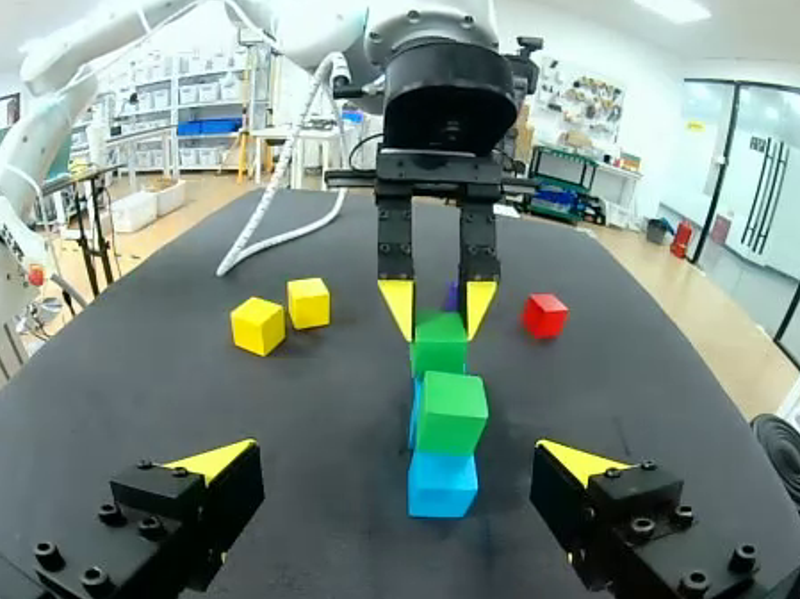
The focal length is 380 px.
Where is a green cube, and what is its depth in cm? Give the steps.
Location: (453, 400)
Edges: (449, 453), (457, 375)
Span in pixels = √((457 − 449)² + (453 − 375)²) = 78 px
True span ≈ 3.9 cm
Distance = focal length × true span / span in pixels = 380 × 3.9 / 78 = 19.0 cm
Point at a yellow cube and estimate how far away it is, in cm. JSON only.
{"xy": [259, 320], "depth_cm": 25.8}
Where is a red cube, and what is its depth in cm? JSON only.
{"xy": [544, 318], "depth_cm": 33.2}
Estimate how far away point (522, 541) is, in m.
0.167
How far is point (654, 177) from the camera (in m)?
3.900
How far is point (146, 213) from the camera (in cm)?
245.9
